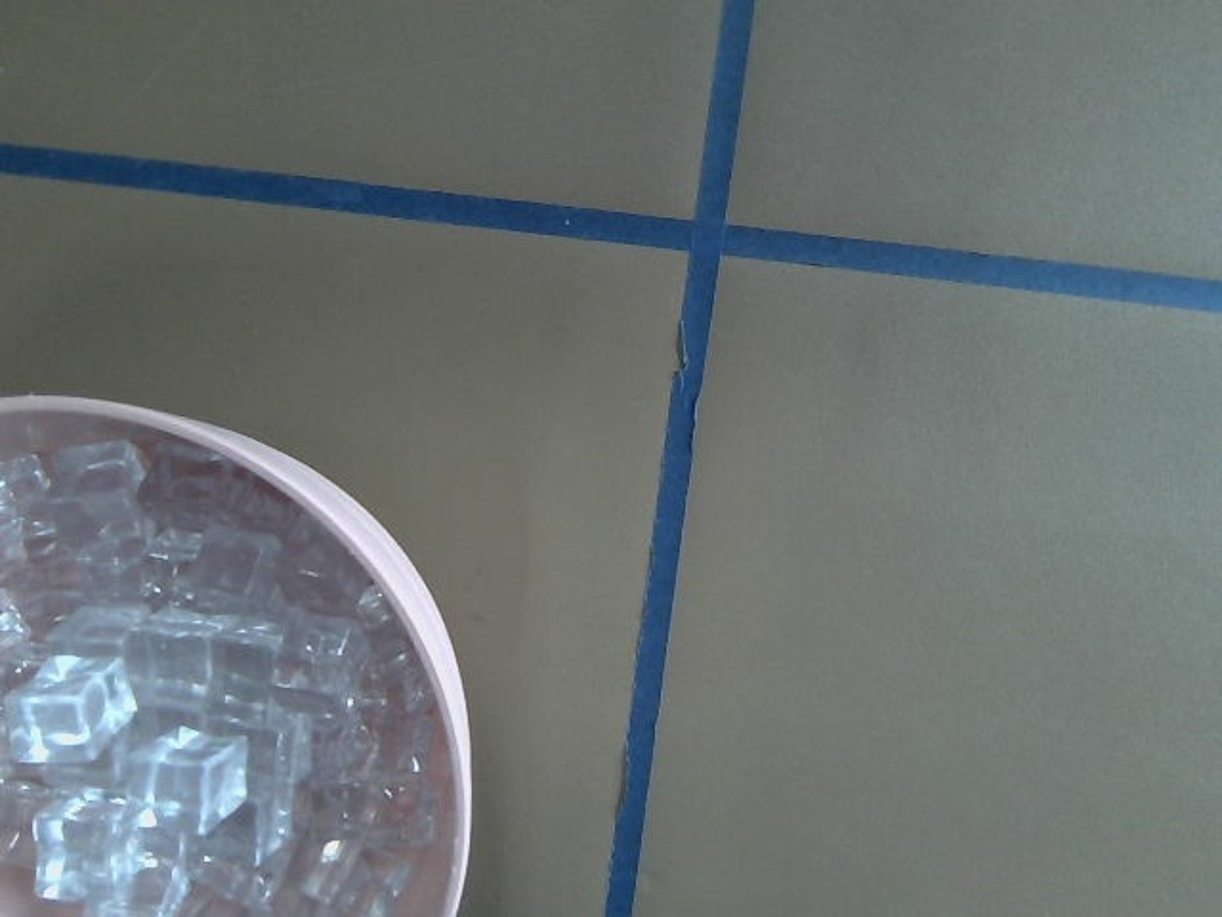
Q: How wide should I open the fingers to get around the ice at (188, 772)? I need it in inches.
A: Close to 1 inch.
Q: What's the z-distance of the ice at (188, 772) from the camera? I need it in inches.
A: The camera is 10 inches from the ice at (188, 772).
